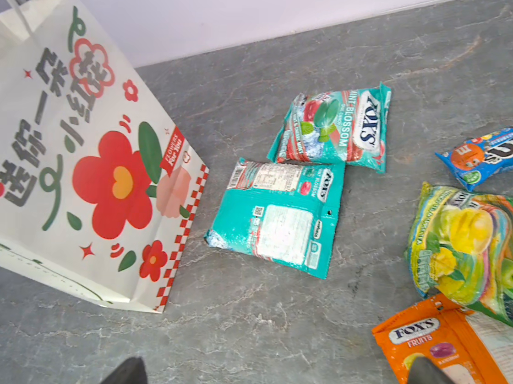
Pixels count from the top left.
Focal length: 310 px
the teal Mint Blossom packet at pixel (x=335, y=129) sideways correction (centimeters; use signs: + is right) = 8.1
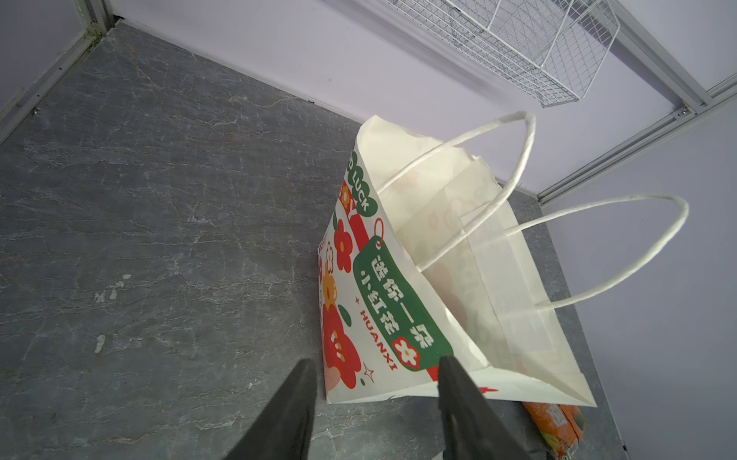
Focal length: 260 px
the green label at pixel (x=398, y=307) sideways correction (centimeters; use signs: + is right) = 2.0
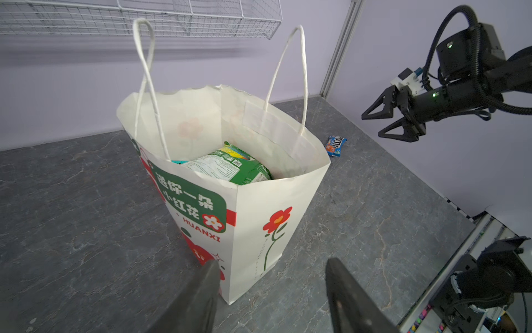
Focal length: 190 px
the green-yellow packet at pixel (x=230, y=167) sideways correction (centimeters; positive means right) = -5.2
